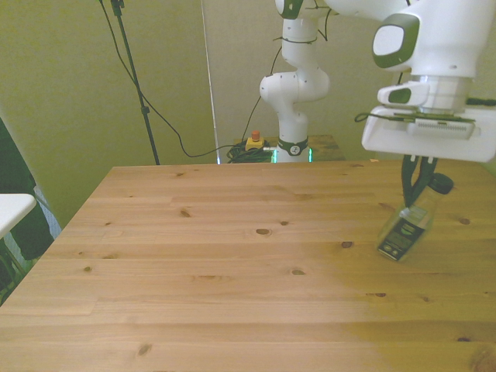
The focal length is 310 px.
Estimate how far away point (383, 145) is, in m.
0.518
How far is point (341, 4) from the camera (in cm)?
64.9
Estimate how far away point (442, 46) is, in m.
0.431
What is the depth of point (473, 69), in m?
0.436
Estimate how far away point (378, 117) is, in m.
0.501
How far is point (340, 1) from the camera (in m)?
0.645
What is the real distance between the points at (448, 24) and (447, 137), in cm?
16.4
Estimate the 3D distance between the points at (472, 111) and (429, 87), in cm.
8.7
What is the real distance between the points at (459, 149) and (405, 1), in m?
0.330
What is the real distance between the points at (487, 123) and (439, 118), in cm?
7.0
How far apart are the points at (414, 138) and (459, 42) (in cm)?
14.5
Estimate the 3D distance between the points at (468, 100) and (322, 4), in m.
0.488
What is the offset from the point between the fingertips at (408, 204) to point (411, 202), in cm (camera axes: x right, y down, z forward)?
-0.1, -0.3, -1.1
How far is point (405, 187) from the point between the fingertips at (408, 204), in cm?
3.5
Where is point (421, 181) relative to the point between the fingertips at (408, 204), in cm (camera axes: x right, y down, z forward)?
0.7, -4.0, -3.0
